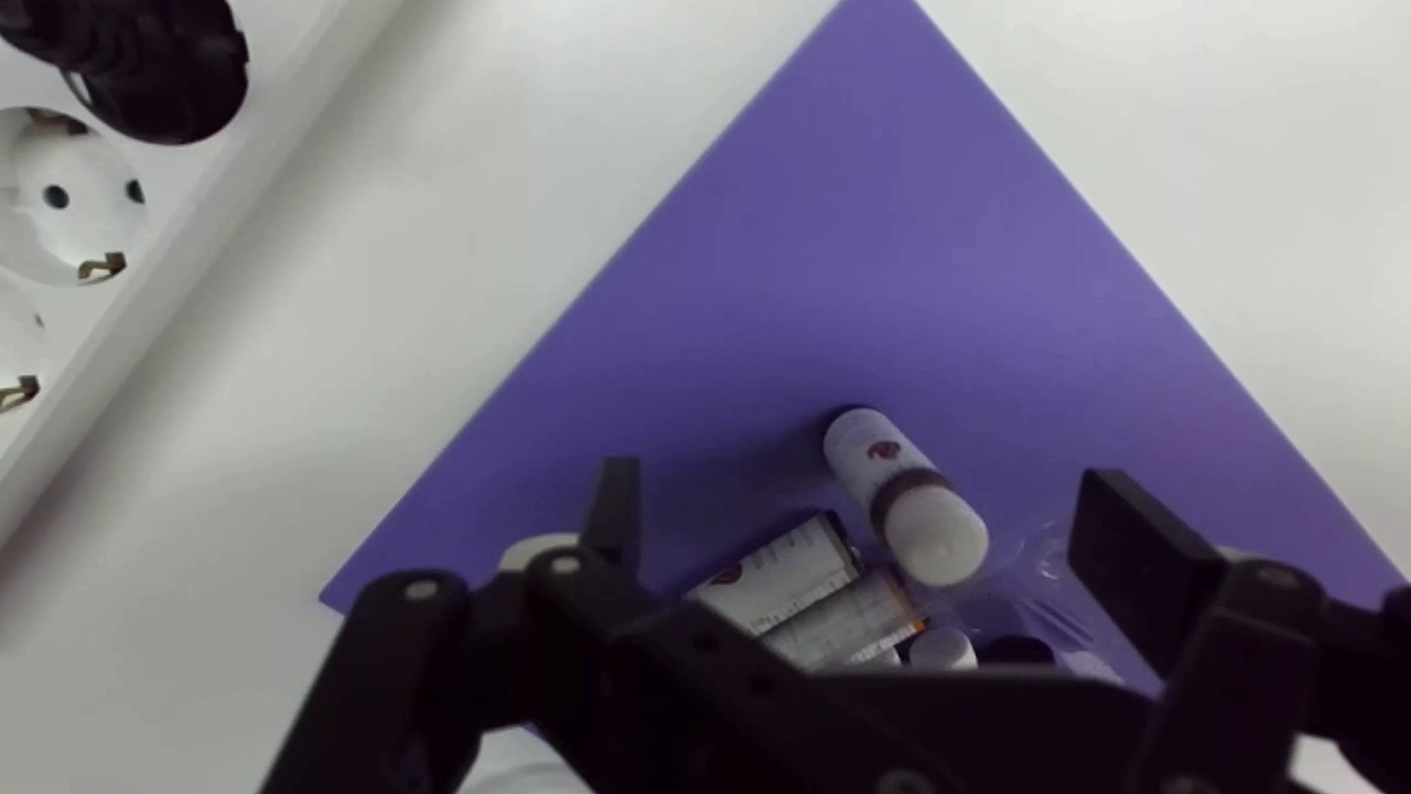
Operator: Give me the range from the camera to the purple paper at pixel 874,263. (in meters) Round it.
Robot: roughly 0.25 m
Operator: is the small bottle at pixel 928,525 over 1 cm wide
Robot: yep
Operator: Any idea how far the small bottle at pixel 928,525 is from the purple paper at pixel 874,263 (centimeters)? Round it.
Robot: roughly 9 cm
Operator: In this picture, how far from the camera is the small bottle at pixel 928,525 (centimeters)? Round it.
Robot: roughly 19 cm
